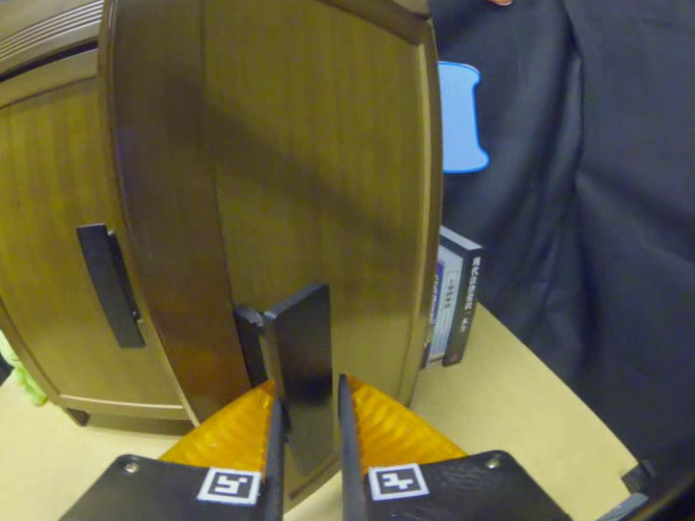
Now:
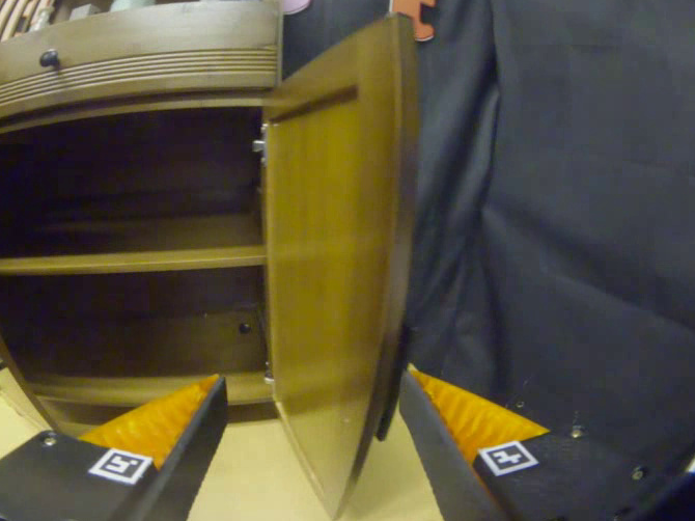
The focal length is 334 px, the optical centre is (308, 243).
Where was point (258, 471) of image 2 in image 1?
hidden
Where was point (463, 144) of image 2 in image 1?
[555, 110]
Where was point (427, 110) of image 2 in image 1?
[519, 73]
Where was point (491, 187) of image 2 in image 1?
[583, 155]
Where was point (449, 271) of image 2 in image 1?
[545, 244]
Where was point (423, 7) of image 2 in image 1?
out of view
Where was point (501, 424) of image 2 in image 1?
on the gripper
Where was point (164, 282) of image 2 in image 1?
hidden
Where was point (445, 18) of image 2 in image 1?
out of view
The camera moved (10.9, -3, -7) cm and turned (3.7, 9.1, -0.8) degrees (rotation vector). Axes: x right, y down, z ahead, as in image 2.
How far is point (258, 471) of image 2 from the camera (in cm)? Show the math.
Same point in image 1: hidden, so can't triangulate
Estimated depth: about 40.6 cm
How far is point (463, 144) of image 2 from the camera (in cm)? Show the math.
Same point in image 1: (555, 110)
Lens distortion: too large to triangulate
Estimated depth: about 80.8 cm
